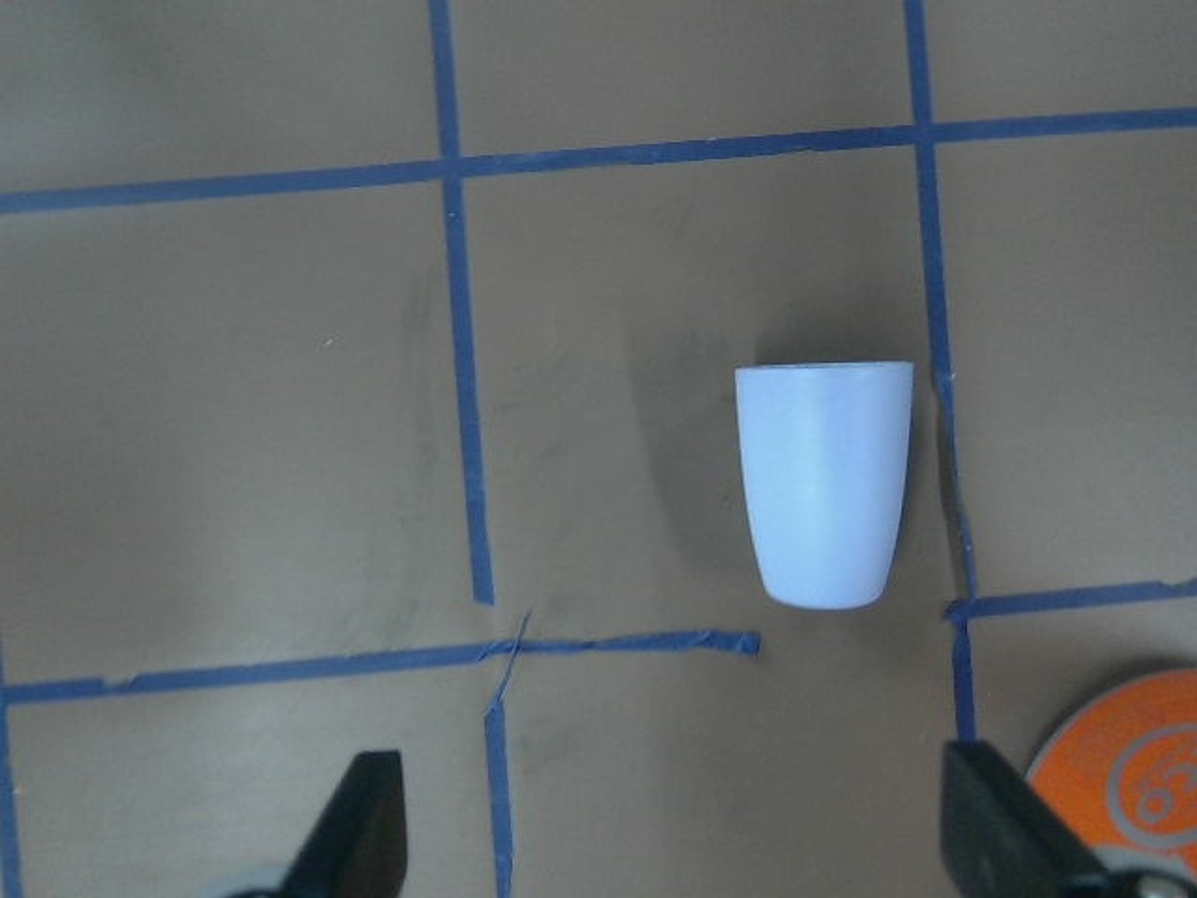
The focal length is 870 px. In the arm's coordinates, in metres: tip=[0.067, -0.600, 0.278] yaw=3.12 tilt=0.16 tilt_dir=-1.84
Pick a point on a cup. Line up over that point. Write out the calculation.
Cup: at (825, 429)
Spot straight below the gripper: (611, 594)
Gap right in the picture ≈ 0.088 m
Gap up in the picture ≈ 0.076 m
Picture right, in the arm's axes = (cos(yaw), sin(yaw)) = (cos(3.12), sin(3.12)) = (-1.000, 0.022)
Picture up, in the arm's axes = (-sin(yaw), cos(yaw)) = (-0.022, -1.000)
Move = gap right × picture right + gap up × picture up = 0.088 × (-1.000, 0.022) + 0.076 × (-0.022, -1.000) = (-0.090, -0.074) m
Goal = tip + move = (0.067, -0.600) + (-0.090, -0.074) = (-0.023, -0.674) m
Length of the move = √((-0.090)² + (-0.074)²) = 0.117 m
Lined up already (within 0.02 m)? 0.117 ≥ 0.02, so no
